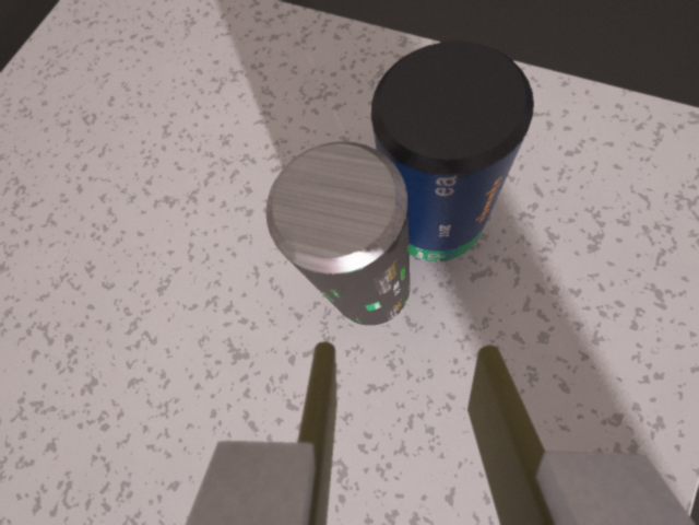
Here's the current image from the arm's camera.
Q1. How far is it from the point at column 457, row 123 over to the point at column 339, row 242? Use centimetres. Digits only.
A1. 7

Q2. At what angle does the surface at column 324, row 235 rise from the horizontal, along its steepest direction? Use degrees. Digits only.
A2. 0

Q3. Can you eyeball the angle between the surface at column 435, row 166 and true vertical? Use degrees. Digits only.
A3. 44

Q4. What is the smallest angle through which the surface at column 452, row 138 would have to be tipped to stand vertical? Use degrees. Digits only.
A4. 90

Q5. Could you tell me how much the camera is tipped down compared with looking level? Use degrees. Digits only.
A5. 70

